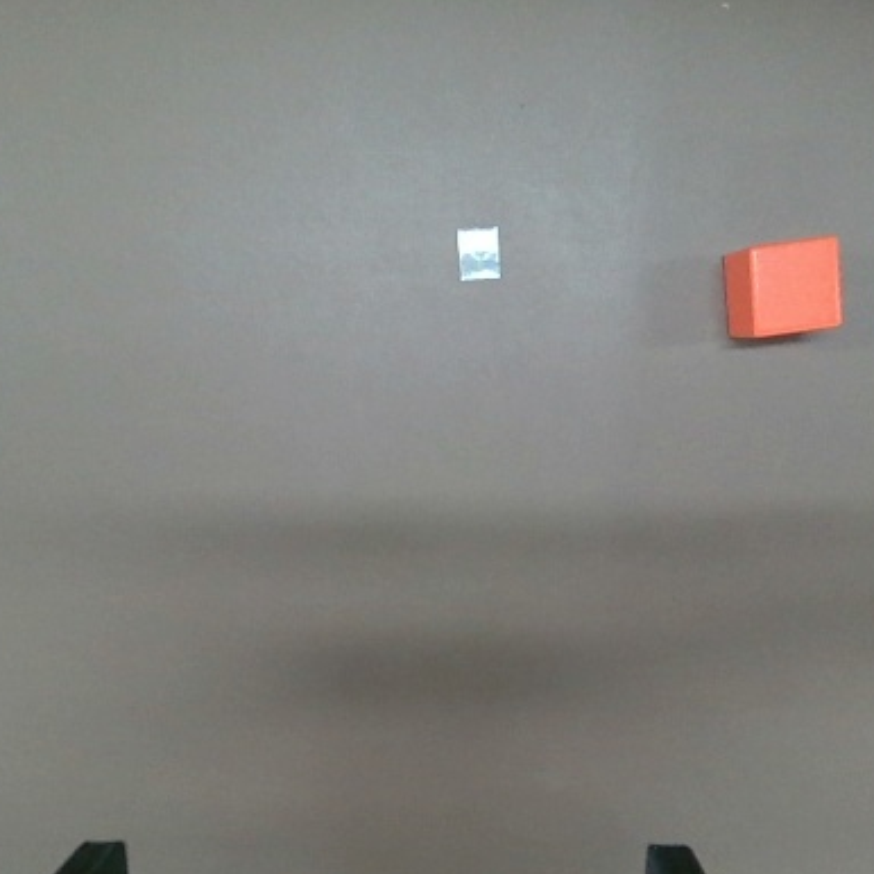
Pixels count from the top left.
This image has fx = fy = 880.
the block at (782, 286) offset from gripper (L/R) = 0.197 metres to the right
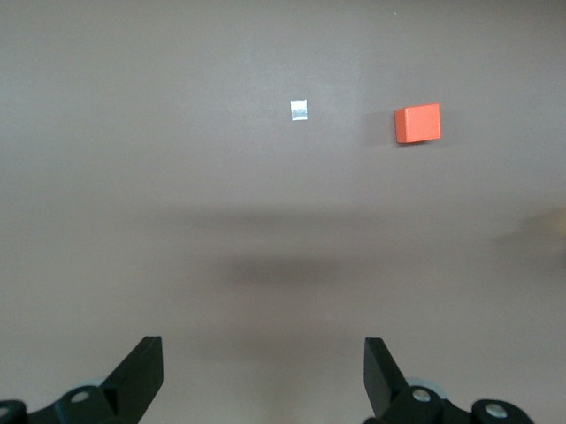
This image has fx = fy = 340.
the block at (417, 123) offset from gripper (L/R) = 0.197 metres to the right
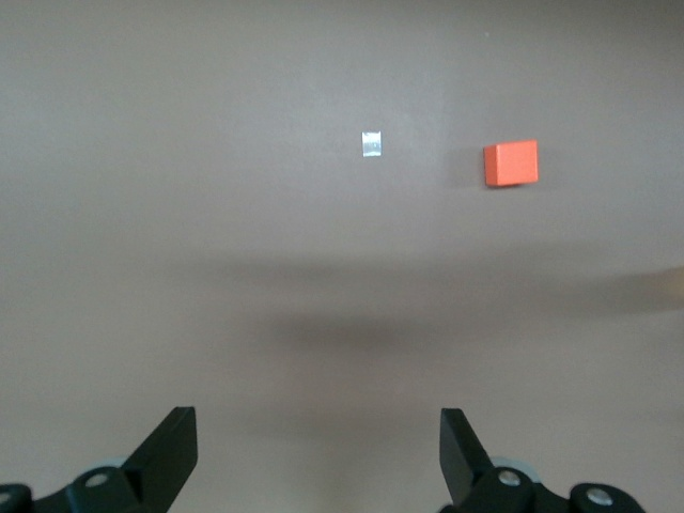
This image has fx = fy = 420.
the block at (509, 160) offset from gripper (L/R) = 0.207 metres to the right
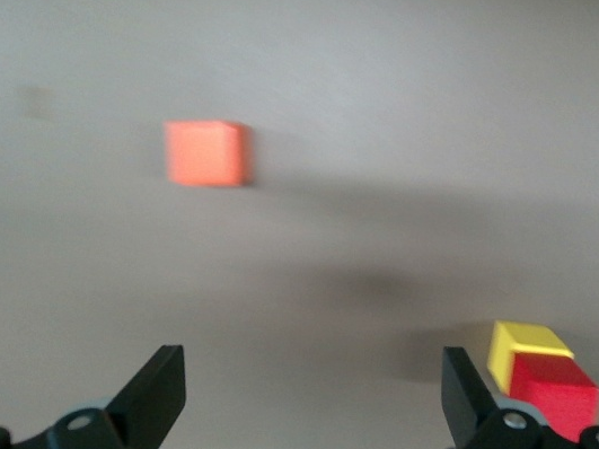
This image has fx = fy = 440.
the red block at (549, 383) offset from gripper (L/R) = 0.164 metres to the right
